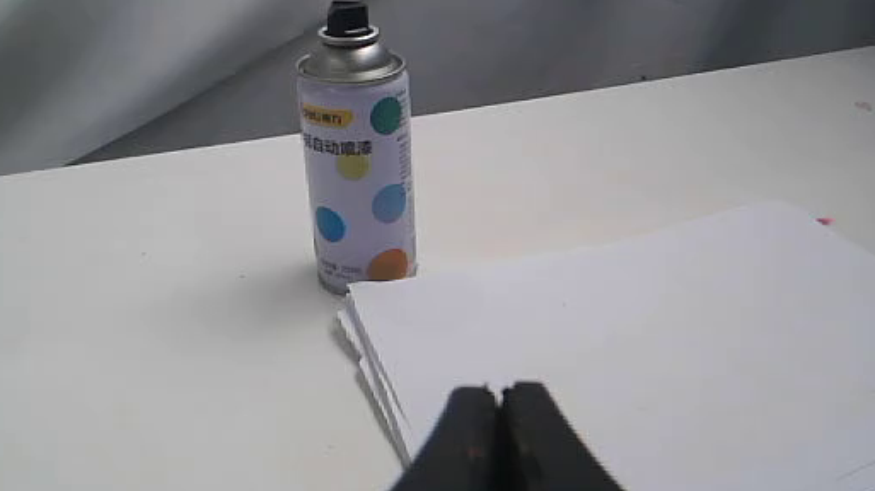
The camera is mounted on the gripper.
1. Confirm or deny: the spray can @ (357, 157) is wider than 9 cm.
no
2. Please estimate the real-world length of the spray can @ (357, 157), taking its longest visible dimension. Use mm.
around 154 mm
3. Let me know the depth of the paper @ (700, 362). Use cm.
around 42.4 cm
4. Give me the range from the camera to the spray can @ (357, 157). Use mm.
around 445 mm
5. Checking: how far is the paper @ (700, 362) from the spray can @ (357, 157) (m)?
around 0.207 m
